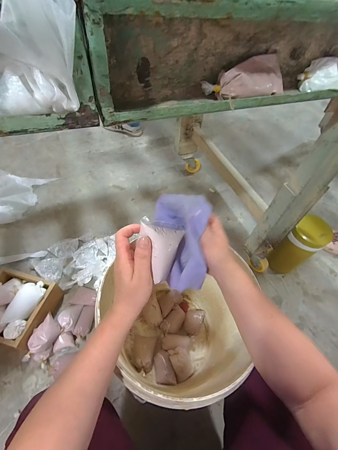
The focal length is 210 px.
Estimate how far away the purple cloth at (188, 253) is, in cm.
31.2
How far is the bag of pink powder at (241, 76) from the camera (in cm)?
25.2
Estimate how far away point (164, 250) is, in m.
0.295
